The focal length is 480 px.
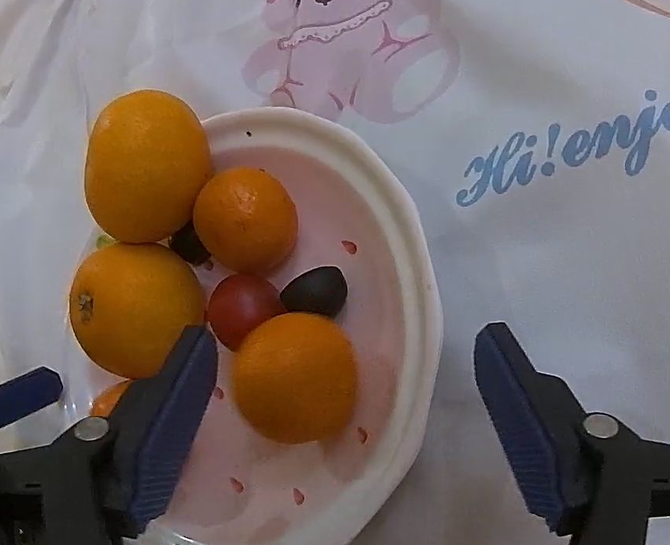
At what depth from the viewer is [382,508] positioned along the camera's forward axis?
15.4 cm

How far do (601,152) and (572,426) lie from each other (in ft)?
0.30

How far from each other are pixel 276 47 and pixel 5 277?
226 mm

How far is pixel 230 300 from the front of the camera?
0.591 ft

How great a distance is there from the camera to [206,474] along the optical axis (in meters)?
0.19

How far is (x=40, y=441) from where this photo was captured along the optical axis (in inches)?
9.29

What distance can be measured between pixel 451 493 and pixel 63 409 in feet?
0.69

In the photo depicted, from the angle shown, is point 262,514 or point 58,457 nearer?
point 58,457

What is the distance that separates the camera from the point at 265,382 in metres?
0.15

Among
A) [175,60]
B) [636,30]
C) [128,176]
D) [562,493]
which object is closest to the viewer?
[562,493]

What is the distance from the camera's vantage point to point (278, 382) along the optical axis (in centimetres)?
14.9

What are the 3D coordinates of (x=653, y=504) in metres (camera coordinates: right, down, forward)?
(0.057, 0.045, 0.066)

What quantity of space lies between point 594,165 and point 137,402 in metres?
0.14

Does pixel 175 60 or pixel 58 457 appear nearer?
pixel 58 457

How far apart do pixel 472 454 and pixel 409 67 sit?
146 mm

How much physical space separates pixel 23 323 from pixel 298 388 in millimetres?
210

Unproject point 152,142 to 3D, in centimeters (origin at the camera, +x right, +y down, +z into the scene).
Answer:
(-7.0, -4.8, 17.0)

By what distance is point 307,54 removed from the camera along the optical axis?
206 millimetres

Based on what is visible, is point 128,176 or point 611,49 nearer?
point 611,49

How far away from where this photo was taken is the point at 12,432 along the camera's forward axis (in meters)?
0.24

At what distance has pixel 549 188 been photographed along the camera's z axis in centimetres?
14.1

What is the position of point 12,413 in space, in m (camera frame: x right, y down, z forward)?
(-0.150, 0.071, 0.182)

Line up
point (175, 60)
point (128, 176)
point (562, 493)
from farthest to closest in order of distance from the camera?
point (175, 60) → point (128, 176) → point (562, 493)
